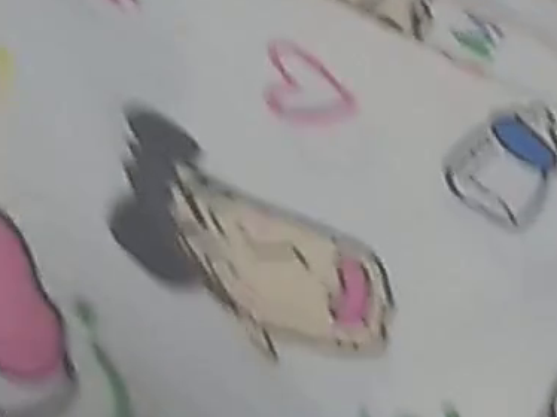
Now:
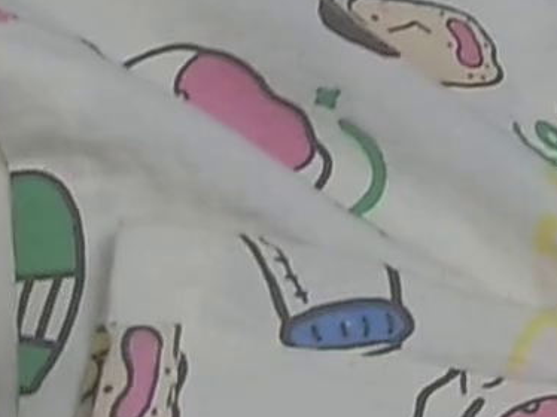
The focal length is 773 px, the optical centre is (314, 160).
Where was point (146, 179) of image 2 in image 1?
out of view
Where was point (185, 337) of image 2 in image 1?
out of view
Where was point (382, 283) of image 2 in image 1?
out of view
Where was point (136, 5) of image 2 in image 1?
out of view
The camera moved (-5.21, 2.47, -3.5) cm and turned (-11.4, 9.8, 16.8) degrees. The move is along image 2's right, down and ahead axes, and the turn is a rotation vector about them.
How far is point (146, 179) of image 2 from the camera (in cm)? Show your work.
In image 1: out of view, so can't triangulate
Estimated depth ≈ 12.3 cm
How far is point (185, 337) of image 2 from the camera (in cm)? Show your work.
In image 1: out of view, so can't triangulate
Estimated depth ≈ 11.7 cm
